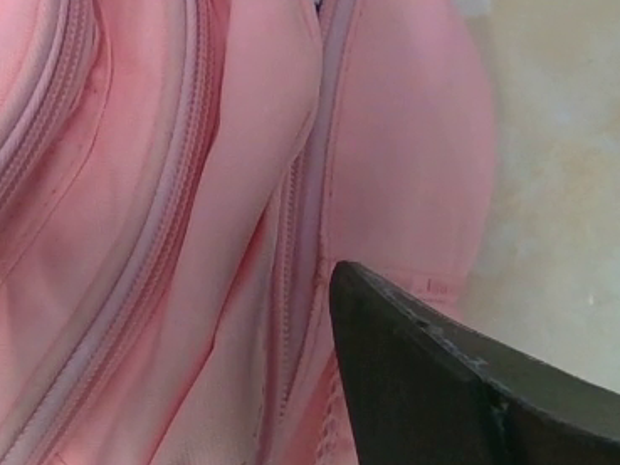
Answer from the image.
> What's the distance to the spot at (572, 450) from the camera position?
7 cm from the camera.
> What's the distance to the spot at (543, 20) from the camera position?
23 cm from the camera.
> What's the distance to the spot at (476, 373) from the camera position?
10 cm from the camera.
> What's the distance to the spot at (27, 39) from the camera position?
14 cm from the camera.
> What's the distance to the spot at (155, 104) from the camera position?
15 cm from the camera.
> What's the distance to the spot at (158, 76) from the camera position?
15 cm from the camera.
